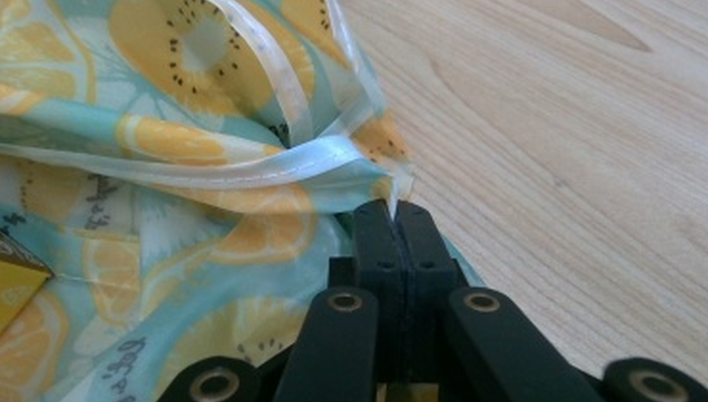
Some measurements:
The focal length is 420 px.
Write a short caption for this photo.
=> A black gripper pinches the edge of a fruit-patterned fabric item.
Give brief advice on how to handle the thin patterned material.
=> Grip it gently and avoid tearing it.
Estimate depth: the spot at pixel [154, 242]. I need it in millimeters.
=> 104 mm
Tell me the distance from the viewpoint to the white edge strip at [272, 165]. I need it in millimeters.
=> 97 mm
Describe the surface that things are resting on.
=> It is a light surface with a wood-grain pattern.
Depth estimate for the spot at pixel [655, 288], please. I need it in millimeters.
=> 117 mm
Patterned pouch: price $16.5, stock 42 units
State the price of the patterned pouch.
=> $16.5
